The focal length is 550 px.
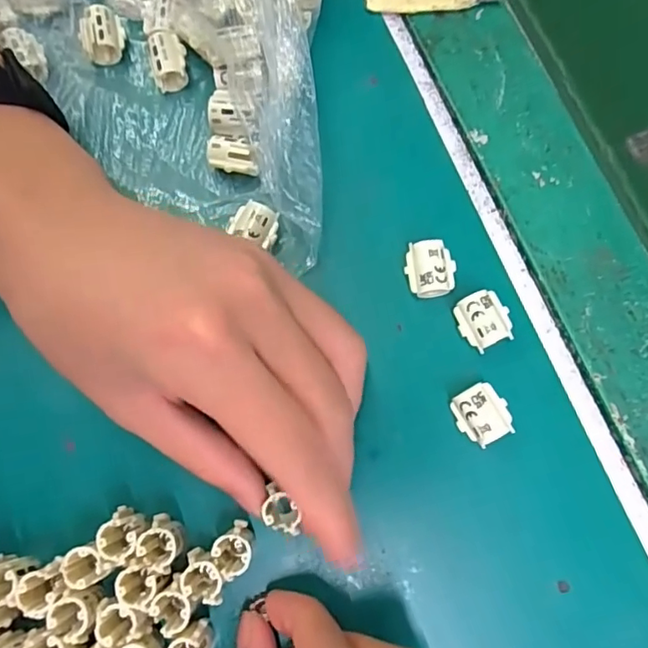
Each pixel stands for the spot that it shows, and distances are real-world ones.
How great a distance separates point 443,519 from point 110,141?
0.709 ft

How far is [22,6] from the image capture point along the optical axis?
0.253 m

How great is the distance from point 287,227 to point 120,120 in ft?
0.301

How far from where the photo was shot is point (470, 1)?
0.261m

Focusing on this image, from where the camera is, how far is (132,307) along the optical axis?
0.159 m

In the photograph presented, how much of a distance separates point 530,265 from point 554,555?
11.8cm

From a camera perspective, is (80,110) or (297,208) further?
(80,110)

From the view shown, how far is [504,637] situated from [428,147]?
0.205 m

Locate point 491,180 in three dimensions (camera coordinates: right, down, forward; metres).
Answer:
(0.075, -0.064, 0.247)

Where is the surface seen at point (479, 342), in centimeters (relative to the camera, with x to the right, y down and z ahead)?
(6.3, 0.8, 22.5)

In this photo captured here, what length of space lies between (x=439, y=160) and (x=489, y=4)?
0.268 feet

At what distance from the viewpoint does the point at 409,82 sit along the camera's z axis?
10.18 inches

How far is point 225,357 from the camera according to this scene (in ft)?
0.525

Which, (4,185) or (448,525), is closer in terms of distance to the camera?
(4,185)

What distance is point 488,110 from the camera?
252mm

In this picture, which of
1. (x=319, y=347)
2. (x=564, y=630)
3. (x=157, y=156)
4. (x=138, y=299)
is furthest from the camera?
(x=157, y=156)

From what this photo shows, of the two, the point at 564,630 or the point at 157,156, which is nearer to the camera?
the point at 564,630

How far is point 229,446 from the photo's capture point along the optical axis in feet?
0.655

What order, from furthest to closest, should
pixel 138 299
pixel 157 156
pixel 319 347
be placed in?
pixel 157 156, pixel 319 347, pixel 138 299

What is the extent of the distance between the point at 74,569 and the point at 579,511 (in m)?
0.194

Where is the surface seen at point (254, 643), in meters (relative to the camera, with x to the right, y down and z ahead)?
(-0.025, 0.113, 0.196)

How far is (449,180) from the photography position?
0.249 metres

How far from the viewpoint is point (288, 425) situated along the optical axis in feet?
0.560
